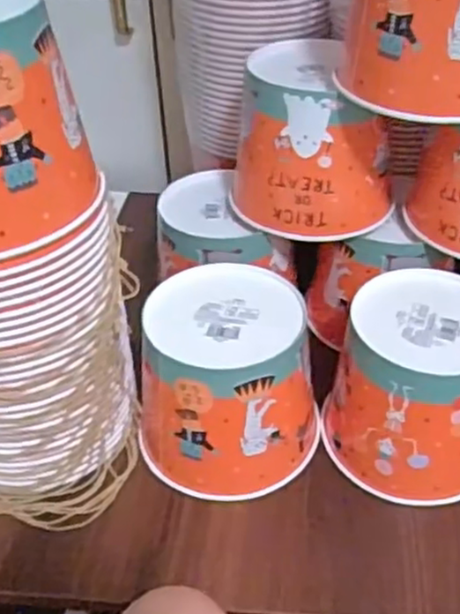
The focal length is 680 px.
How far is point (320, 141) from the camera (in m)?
0.581
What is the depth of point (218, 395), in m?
0.520
